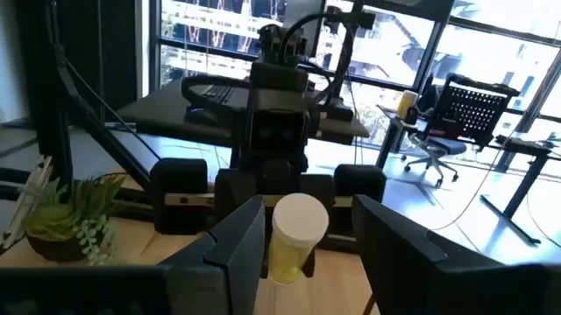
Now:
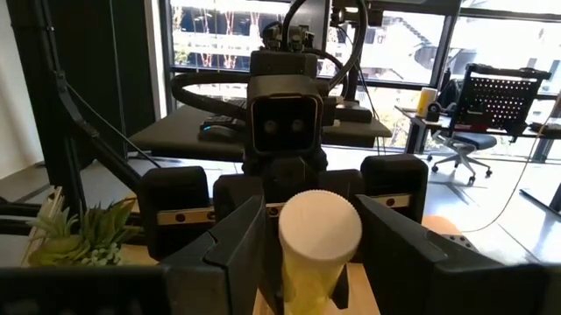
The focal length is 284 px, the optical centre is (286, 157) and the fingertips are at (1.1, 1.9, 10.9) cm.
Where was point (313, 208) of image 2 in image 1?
[298, 208]
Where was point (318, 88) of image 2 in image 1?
[307, 106]
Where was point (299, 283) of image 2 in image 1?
[280, 257]
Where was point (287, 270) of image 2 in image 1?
[273, 247]
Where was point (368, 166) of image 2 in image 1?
[340, 172]
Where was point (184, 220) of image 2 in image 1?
[187, 203]
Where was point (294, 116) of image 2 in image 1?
[285, 126]
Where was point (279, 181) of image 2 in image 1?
[267, 177]
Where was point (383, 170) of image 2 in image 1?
[351, 178]
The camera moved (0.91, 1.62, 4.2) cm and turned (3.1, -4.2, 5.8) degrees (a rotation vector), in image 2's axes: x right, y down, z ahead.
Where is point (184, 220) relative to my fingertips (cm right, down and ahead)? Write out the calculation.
In image 1: (187, 203)
Lens distortion: small
With the camera's turn undone = (187, 203) rotated by (-3.1, 4.2, -5.8) degrees = (215, 226)
Parallax in x = 215 − 184 = 31 px
Pixels from centre = 215 − 286 = -71 px
Depth = (focal length × move right − pixels from centre × move ahead) / parallax = (284 × 0.91 − (-71) × 4.2) / 31 = (258.44 − (-298.2)) / 31 = 556.64 / 31 = 18.0 cm
Right of the camera = (x − centre x) × depth / focal length = (184 − 286) × 18.0 / 284 = -6.5 cm
Down from the camera = (y − centre y) × depth / focal length = (220 − 157) × 18.0 / 284 = 4.0 cm
From the fingertips = (right, down, depth) − fingertips = (-6.5, 4.0, 18.0) − (1.1, 1.9, 10.9) = (-7.6, 2.1, 7.1) cm
Between the fingers? no
